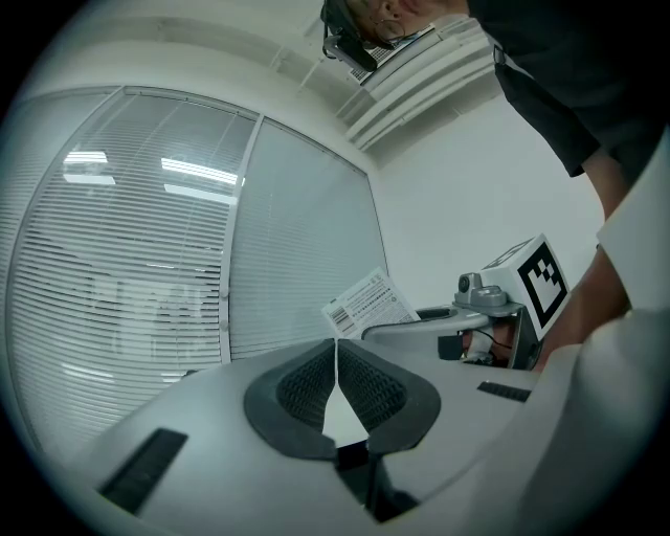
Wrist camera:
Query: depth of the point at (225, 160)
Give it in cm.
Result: 60.3 cm, roughly.
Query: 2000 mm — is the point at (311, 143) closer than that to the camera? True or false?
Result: True.
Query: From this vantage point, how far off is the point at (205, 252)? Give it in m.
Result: The depth is 0.502 m.
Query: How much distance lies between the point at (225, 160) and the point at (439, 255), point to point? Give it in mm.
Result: Looks like 1426 mm.
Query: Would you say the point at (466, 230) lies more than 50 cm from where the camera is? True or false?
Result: True.
